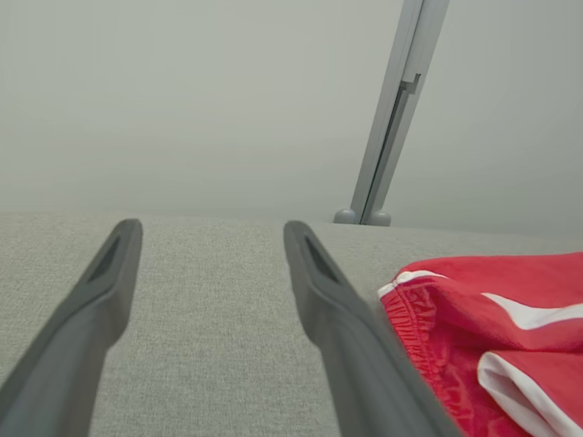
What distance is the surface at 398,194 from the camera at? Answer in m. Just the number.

0.778

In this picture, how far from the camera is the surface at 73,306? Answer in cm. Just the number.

6.7

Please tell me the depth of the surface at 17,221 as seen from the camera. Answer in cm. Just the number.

37.3

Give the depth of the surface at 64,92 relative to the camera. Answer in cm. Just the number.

58.6

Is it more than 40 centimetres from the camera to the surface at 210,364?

No.

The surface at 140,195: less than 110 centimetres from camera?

Yes.

